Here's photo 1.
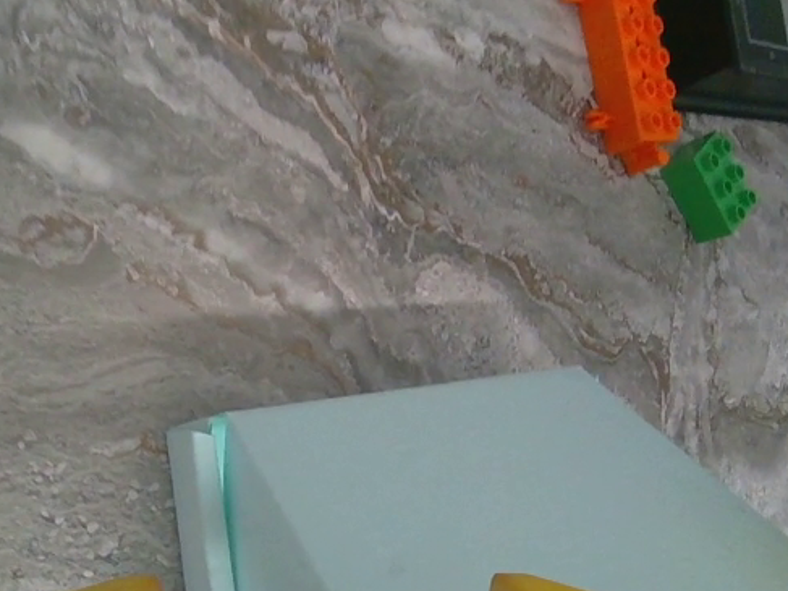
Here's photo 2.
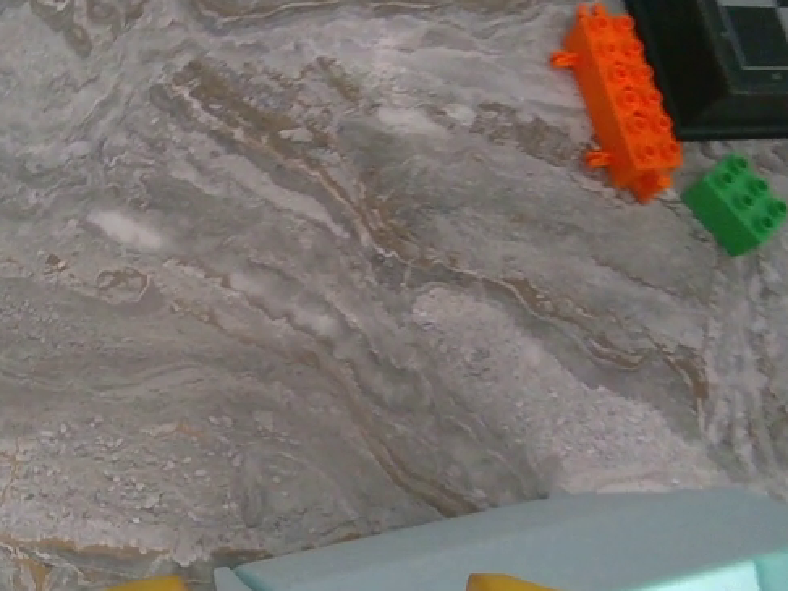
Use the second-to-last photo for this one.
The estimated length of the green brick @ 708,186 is 6 cm.
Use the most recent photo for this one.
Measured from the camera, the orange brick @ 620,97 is 34 cm away.
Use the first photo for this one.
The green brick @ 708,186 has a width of 4 cm.
